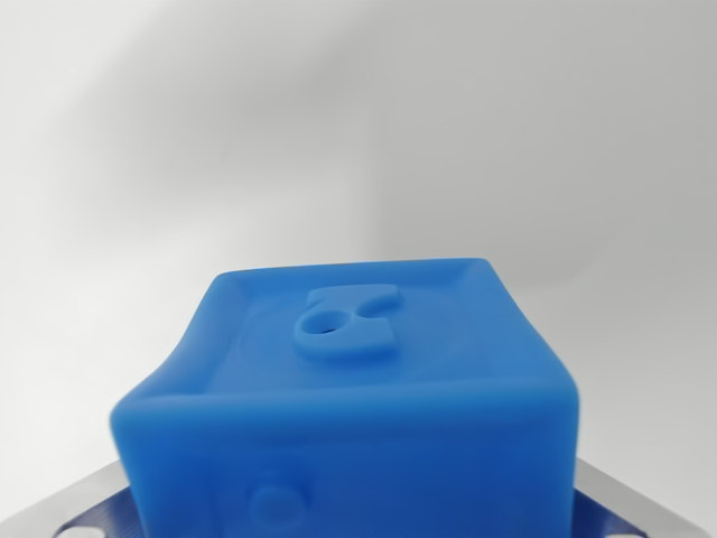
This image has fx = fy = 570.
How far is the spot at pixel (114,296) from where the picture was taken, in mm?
approx. 166 millimetres

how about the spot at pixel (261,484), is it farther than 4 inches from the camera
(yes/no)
no

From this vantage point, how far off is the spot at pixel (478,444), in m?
approx. 0.071 metres

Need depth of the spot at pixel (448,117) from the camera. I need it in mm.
approx. 151 millimetres

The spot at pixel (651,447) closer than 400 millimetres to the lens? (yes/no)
yes

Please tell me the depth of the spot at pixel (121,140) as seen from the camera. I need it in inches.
approx. 6.0 inches

